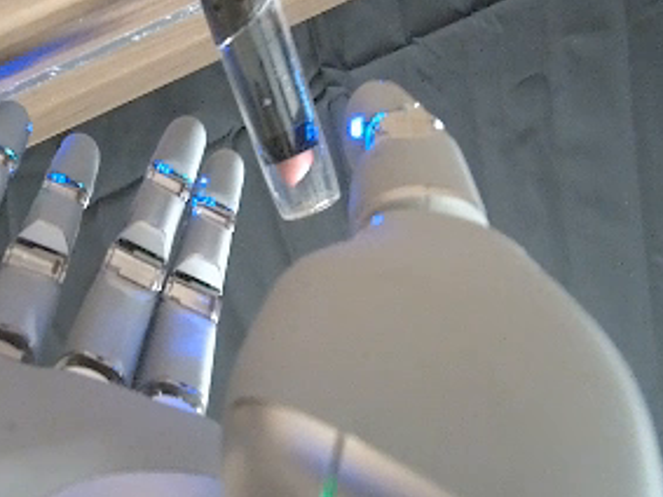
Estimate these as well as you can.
Determine whether the lipstick is located at a distance greater than 300 mm from the camera.
no
Distance from the surface at column 228, row 294 to the surface at column 518, row 207?
~405 mm
